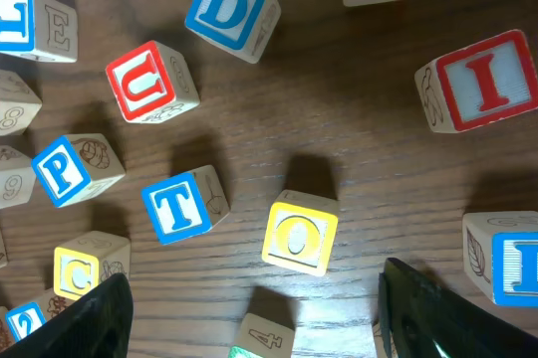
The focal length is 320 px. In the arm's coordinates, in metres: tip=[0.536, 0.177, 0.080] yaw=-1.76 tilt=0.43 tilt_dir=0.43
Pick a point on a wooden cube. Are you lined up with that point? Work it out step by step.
Wooden cube: at (476, 84)
Spot straight below the gripper: (277, 245)
Offset right in the image: about 0.074 m
Offset up in the image: about 0.067 m
Image right, in the arm's axes = (cos(yaw), sin(yaw)) = (cos(-1.76), sin(-1.76)) = (-0.188, -0.982)
Image up, in the arm's axes = (-sin(yaw), cos(yaw)) = (0.982, -0.188)
Move = offset right * image right + offset up * image up = 0.074 * (-0.188, -0.982) + 0.067 * (0.982, -0.188) = (0.052, -0.085) m
Target = tip + move = (0.536, 0.177) + (0.052, -0.085) = (0.588, 0.092) m
Distance to move = sqrt(0.052^2 + (-0.085)^2) = 0.100 m
Lined up (within 0.02 m)? 0.100 >= 0.02, so no
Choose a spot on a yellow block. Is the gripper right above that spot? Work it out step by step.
Yellow block: at (295, 219)
Spot straight below the gripper: (277, 245)
Offset right in the image: about 0.008 m
Offset up in the image: about 0.013 m
Image right, in the arm's axes = (cos(yaw), sin(yaw)) = (cos(-1.76), sin(-1.76)) = (-0.188, -0.982)
Image up, in the arm's axes = (-sin(yaw), cos(yaw)) = (0.982, -0.188)
Move = offset right * image right + offset up * image up = 0.008 * (-0.188, -0.982) + 0.013 * (0.982, -0.188) = (0.011, -0.010) m
Target = tip + move = (0.536, 0.177) + (0.011, -0.010) = (0.547, 0.167) m
Distance to move = sqrt(0.011^2 + (-0.010)^2) = 0.015 m
Lined up (within 0.02 m)? 0.015 < 0.02, so yes
